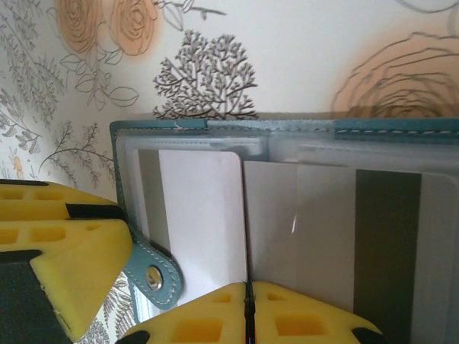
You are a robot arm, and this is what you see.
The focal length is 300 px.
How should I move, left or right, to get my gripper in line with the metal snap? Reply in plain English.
The answer is left.
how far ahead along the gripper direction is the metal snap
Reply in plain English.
0.8 inches forward.
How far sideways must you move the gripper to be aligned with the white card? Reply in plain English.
From here, 0.6 inches to the left.
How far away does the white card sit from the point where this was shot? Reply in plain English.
The depth is 3.9 inches.
